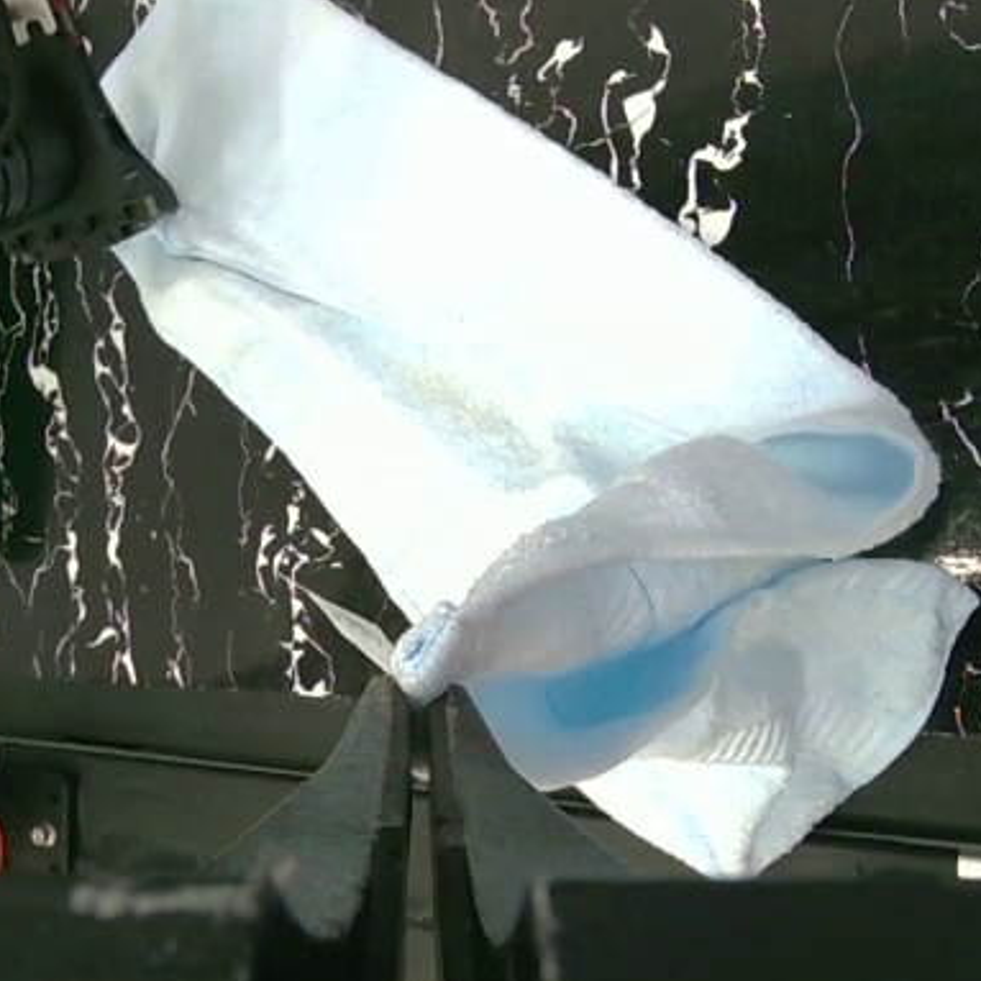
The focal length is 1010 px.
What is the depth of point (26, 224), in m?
0.45
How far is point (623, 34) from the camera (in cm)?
42.4
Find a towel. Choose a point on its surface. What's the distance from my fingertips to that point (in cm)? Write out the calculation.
Where the fingertips would meet: pixel (421, 710), depth ≈ 14.9 cm
Towel: pixel (595, 459), depth ≈ 41.9 cm
Ahead = object depth − fingertip depth = 41.9 − 14.9 = 27.0 cm
Right of the fingertips ≈ 7.0 cm
Down from the fingertips ≈ -6.9 cm
Total distance = √(ahead² + right² + down²) = √(27.0² + 7.0² + (-6.9)²) = 28.7 cm
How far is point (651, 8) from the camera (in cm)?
41.8
